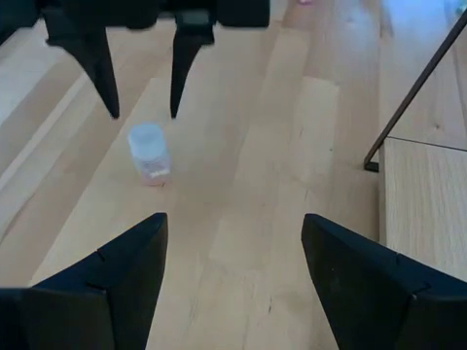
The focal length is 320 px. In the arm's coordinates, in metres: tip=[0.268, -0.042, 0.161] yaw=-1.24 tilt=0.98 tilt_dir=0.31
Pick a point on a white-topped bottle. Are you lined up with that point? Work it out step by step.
White-topped bottle: pixel (146, 136)
Where the gripper would land, going straight down: (213, 330)
Gap right in the picture ≈ -0.062 m
Gap up in the picture ≈ 0.149 m
Picture right, in the arm's axes = (cos(yaw), sin(yaw)) = (cos(-1.24), sin(-1.24)) = (0.325, -0.946)
Picture up, in the arm's axes = (-sin(yaw), cos(yaw)) = (0.946, 0.325)
Move = gap right × picture right + gap up × picture up = -0.062 × (0.325, -0.946) + 0.149 × (0.946, 0.325) = (0.121, 0.107) m
New position = tip + move = (0.268, -0.042) + (0.121, 0.107) = (0.389, 0.065) m
Distance to move = √(0.121² + 0.107²) = 0.162 m
Lined up (within 0.02 m)? 0.162 ≥ 0.02, so no
